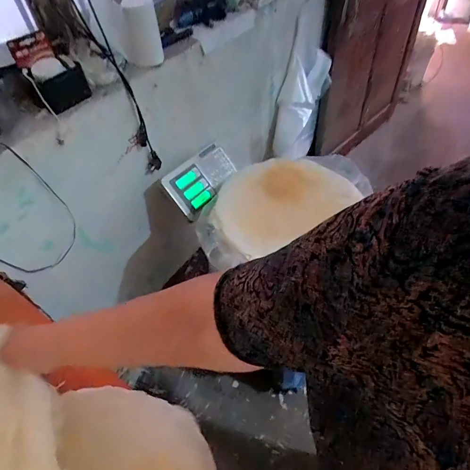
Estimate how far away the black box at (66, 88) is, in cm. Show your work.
Opposite edges: (43, 97), (86, 79)
Real size ≈ 8.4 cm
Apparent size = √((86 - 43)² + (97 - 79)²) = 47 px
Focal length ≈ 340 px
Distance = focal length × real size / apparent size = 340 × 8.4 / 47 = 60.8 cm
